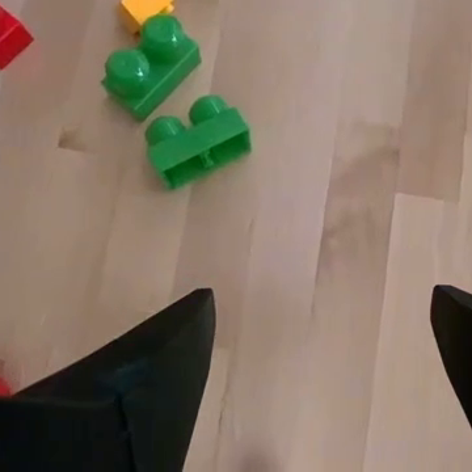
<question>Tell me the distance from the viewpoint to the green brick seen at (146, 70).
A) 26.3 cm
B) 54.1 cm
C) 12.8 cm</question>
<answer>A</answer>
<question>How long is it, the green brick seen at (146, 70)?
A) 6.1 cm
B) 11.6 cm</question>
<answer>A</answer>
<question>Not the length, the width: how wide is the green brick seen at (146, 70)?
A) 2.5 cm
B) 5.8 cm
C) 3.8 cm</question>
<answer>C</answer>
